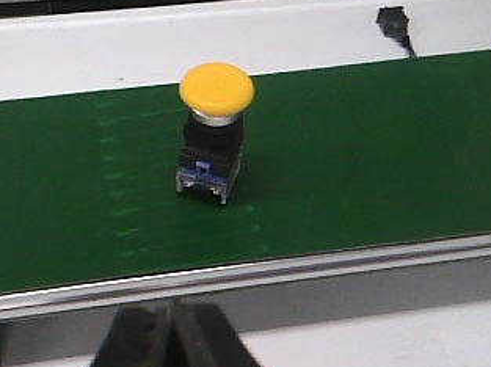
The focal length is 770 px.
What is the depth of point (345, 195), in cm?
43.6
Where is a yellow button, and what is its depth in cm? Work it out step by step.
Pixel: (214, 88)
Edges: (179, 89), (253, 89)
Apparent size = 253 - 179 = 74 px
Actual size: about 3.7 cm
Distance = focal length * actual size / apparent size = 770 * 3.7 / 74 = 38.5 cm
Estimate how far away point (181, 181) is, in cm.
42.3
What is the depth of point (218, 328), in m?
0.11
